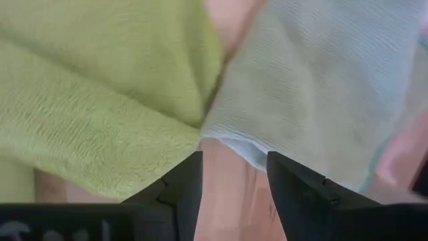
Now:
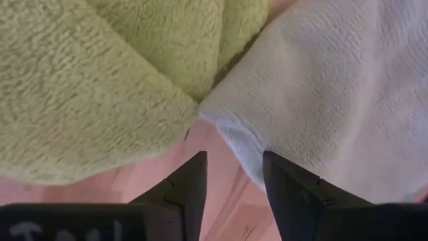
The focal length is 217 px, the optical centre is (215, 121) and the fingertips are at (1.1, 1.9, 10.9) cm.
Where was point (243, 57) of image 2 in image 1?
[218, 92]
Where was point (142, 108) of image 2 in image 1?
[165, 141]
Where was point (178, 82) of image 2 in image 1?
[181, 117]
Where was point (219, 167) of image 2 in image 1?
[230, 164]
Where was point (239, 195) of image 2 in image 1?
[254, 183]
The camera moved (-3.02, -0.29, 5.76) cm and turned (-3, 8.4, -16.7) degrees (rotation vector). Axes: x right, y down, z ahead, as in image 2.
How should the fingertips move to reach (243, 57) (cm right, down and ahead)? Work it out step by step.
In image 1: (218, 92)
Lens distortion: small
Corrected for the turn = (218, 92) rotated by (3, -8.4, 16.7) degrees = (196, 78)
Shift in x = 196 - 243 = -47 px
Pixels from centre = 196 - 215 = -19 px
Depth = (focal length * move right - pixels from centre * move ahead) / shift = (217 * (-3.02) - (-19) * 5.76) / (-47) = (-655.34 - (-109.44)) / (-47) = -545.9 / (-47) = 11.6 cm
Right of the camera = (x - centre x) * depth / focal length = (243 - 215) * 11.6 / 217 = 1.5 cm
Down from the camera = (y - centre y) * depth / focal length = (57 - 121) * 11.6 / 217 = -3.4 cm
Offset = (right, down, depth) - fingertips = (1.5, -3.4, 11.6) - (1.1, 1.9, 10.9) = (0.4, -5.3, 0.7) cm
If I closed now, would that point be between the fingertips? no
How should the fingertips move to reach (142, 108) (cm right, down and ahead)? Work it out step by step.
In image 1: (165, 141)
Lens distortion: small, but the parallax is too slight for a reliable depth
Estimated depth ≈ 10.2 cm
Right of the camera = (x - centre x) * depth / focal length = (142 - 215) * 10.2 / 217 = -3.4 cm
Down from the camera = (y - centre y) * depth / focal length = (108 - 121) * 10.2 / 217 = -0.6 cm
Offset = (right, down, depth) - fingertips = (-3.4, -0.6, 10.2) - (1.1, 1.9, 10.9) = (-4.5, -2.5, -0.7) cm
If I closed now, would that point be between the fingertips? no
